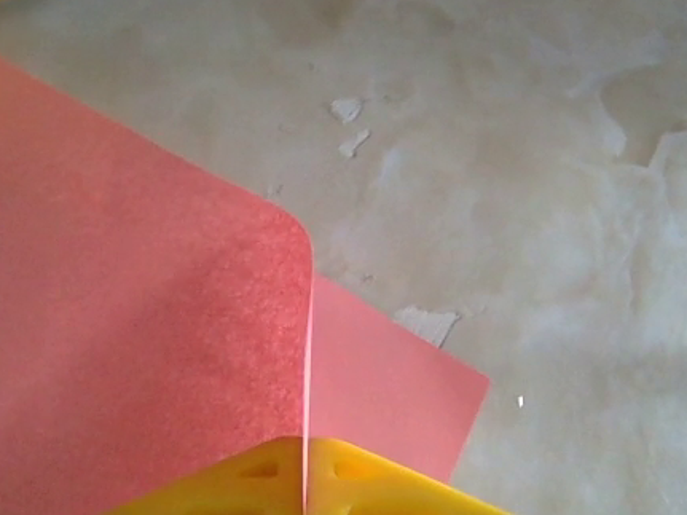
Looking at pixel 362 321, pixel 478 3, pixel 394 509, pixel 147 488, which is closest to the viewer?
pixel 394 509

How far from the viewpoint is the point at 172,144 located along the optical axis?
13.5 cm

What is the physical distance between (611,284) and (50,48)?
0.15m

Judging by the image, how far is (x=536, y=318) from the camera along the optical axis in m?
0.15

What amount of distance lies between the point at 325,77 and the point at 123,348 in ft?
0.28

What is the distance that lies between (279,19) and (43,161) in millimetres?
71

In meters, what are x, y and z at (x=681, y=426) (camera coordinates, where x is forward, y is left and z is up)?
(0.158, -0.082, -0.041)

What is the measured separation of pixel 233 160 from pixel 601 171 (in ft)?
0.35

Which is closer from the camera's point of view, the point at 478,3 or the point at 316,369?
the point at 316,369

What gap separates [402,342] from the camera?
13.8cm

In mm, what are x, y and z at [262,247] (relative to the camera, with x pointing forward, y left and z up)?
(134, 17, 2)

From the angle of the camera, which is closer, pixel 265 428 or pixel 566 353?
pixel 265 428

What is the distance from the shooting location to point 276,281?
0.13 m

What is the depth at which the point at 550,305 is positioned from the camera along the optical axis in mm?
157

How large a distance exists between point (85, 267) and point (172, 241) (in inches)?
0.71

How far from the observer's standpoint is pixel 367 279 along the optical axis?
0.462 feet

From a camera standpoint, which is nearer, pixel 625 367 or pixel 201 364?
pixel 201 364

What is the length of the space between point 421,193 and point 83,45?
8.6 cm

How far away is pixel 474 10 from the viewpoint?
18.8 centimetres

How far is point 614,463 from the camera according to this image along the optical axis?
0.15 meters

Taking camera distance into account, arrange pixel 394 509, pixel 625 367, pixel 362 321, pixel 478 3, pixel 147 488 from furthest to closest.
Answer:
pixel 478 3, pixel 625 367, pixel 362 321, pixel 147 488, pixel 394 509

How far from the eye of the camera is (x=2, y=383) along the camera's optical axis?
10.6 cm

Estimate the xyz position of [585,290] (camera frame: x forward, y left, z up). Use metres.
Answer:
(0.163, -0.061, -0.008)
